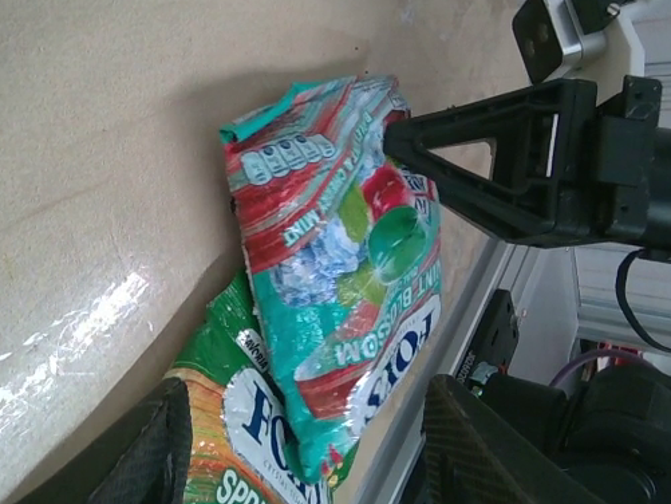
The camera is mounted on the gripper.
Operator: How far is the spot at (536, 267) from where the picture was taken? Give it in inches.
Robot: 21.2
Operator: From the camera, how far is the spot at (67, 62)? Give it in inches.
Robot: 5.5
Operator: Depth reading at the spot at (272, 201)? Give it in inches.
Robot: 7.1
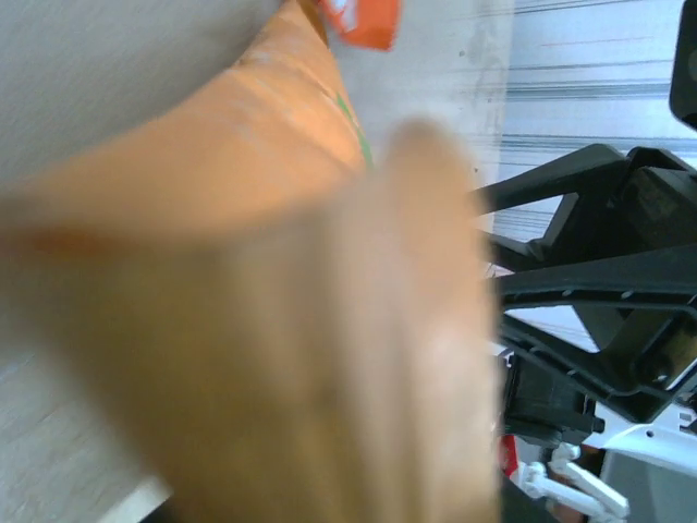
Operator: How far is the spot at (502, 205) from where the picture was taken? Give it in inches.
Robot: 6.6
Operator: From the camera, how far is the spot at (523, 414)? Give it in inches.
Robot: 15.2
Operator: Depth reading at the spot at (150, 219)? Give it in inches.
Robot: 4.0
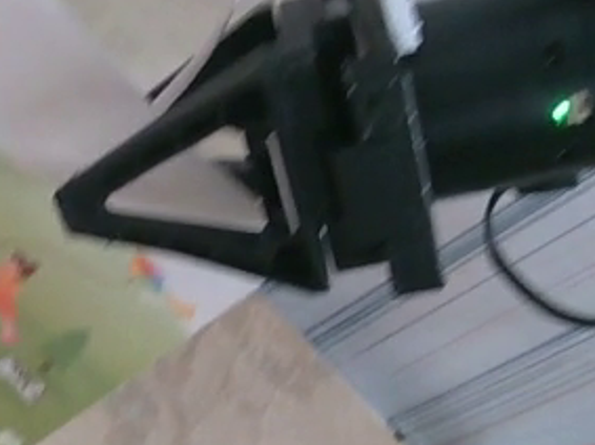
Operator: How far is the spot at (350, 129) from where the picture was taken? Give it in inches.
Robot: 7.8
Operator: From the camera, how far is the spot at (350, 200)? Give it in inches.
Robot: 7.9
Operator: Depth reading at the spot at (186, 246)? Give it in inches.
Robot: 9.0
